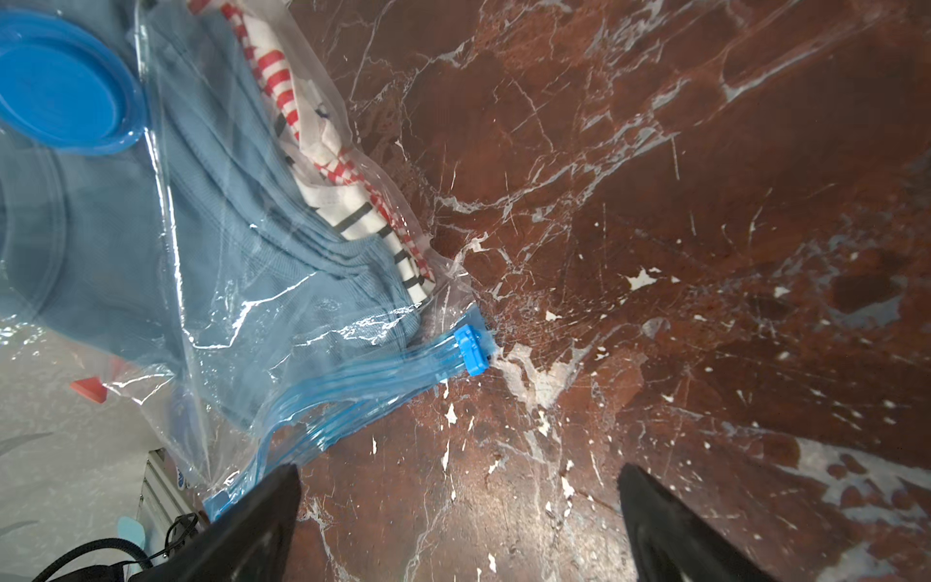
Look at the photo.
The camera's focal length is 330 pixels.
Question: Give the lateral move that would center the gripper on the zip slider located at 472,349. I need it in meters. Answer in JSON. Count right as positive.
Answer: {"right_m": 0.010}

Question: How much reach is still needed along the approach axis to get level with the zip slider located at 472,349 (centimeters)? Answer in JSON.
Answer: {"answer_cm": 11.4}

